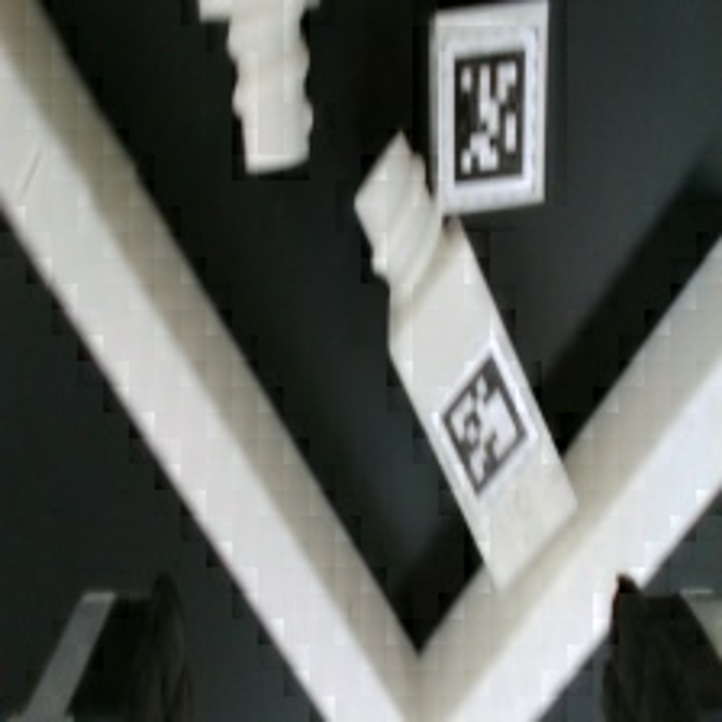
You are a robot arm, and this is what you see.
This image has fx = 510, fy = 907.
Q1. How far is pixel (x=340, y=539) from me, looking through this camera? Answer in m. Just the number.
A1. 0.196

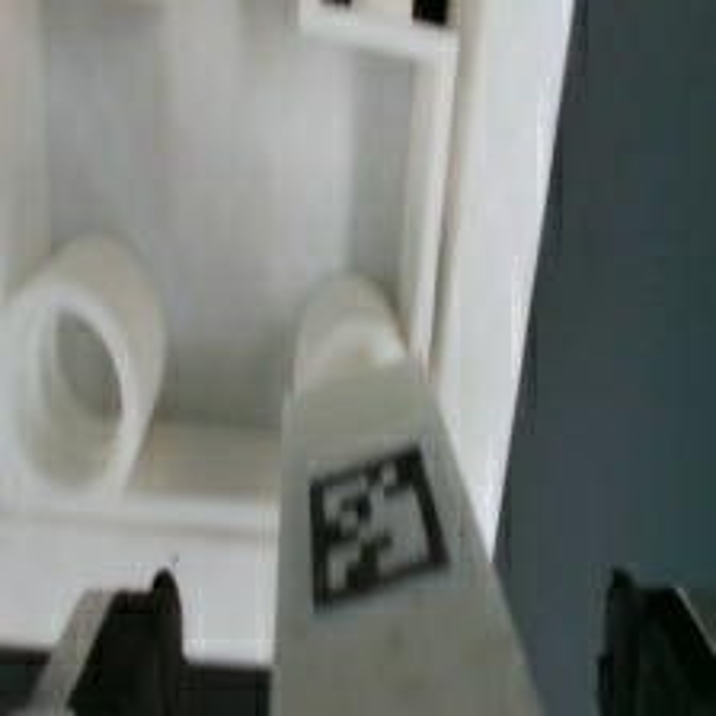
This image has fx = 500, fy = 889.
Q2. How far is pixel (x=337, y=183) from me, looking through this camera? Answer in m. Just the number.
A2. 0.142

